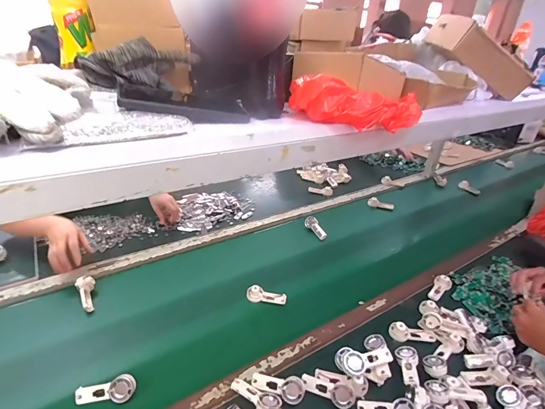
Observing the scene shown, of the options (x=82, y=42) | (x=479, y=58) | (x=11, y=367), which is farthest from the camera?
(x=479, y=58)

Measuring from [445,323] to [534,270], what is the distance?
0.728ft

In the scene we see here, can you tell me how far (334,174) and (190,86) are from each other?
902 millimetres

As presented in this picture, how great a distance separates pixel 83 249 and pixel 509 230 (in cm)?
132.3

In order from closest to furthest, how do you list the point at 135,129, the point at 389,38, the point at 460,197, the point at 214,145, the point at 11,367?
1. the point at 135,129
2. the point at 214,145
3. the point at 11,367
4. the point at 389,38
5. the point at 460,197

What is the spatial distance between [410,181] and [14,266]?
1.370m

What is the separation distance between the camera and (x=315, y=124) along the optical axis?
47.5 cm

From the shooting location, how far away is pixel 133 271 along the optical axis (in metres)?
0.828

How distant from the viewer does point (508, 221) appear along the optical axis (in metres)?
1.265

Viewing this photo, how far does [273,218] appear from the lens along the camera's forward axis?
3.544 feet

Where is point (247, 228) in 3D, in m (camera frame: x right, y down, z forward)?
(-0.078, 0.077, 1.022)

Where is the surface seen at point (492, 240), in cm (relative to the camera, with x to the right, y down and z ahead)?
(71.8, 11.9, 108.6)

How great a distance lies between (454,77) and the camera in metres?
0.690

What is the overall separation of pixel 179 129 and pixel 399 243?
1015 mm

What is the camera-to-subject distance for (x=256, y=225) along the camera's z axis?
40.84 inches

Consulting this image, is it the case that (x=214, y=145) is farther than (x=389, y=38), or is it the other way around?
(x=389, y=38)

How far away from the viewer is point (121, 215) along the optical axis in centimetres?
106.3

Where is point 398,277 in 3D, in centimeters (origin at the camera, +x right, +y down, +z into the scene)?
(40.9, 23.7, 107.2)

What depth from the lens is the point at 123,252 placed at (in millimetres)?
873

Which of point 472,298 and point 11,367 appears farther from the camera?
point 472,298

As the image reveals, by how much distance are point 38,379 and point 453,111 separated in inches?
37.60

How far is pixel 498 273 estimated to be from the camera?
887 millimetres

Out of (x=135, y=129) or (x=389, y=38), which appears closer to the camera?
(x=135, y=129)
